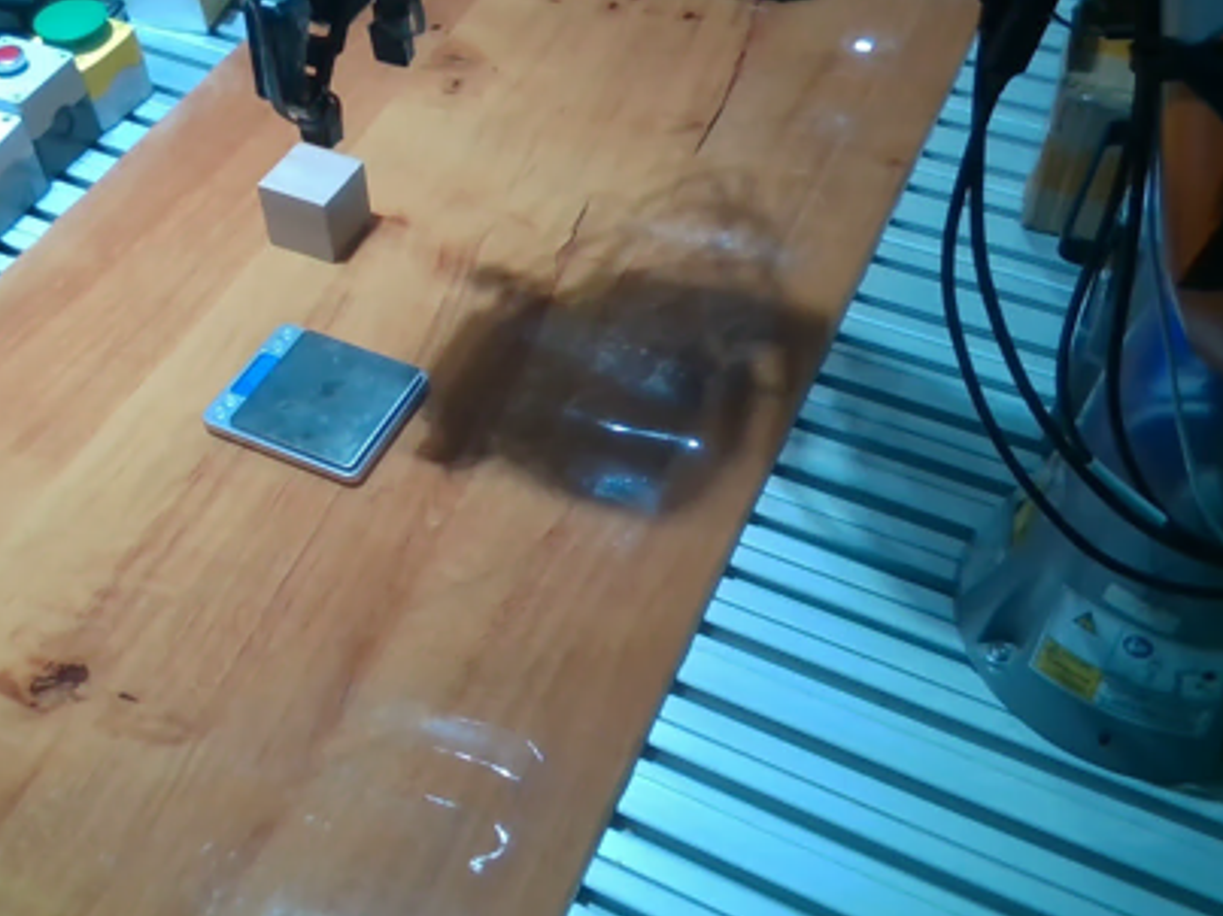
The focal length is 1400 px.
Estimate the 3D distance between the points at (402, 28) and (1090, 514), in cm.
48.2
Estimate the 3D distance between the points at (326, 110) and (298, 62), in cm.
4.8
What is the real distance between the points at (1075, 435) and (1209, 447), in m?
0.064
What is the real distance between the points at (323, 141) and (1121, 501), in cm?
47.3
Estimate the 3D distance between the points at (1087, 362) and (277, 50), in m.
0.456
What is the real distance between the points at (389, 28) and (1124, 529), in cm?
50.6
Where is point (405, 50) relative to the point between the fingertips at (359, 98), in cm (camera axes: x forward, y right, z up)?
1.5, 2.6, 3.3
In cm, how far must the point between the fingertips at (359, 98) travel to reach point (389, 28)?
4.8
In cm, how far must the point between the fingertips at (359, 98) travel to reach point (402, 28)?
5.0
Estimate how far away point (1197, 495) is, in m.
0.664
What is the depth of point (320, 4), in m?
0.756
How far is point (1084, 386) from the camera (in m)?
0.714
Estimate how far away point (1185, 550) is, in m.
0.669
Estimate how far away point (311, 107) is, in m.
0.787
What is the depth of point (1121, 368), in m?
0.698
